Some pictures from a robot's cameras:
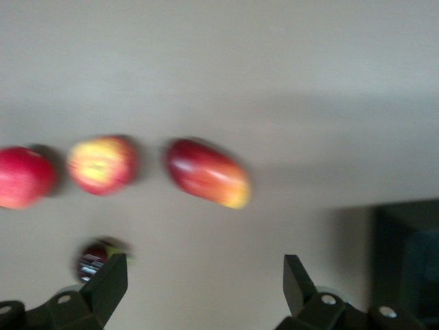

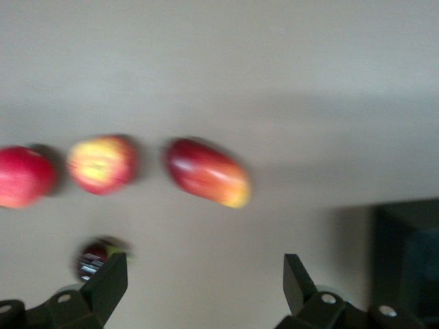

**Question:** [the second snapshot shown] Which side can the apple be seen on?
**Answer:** Left.

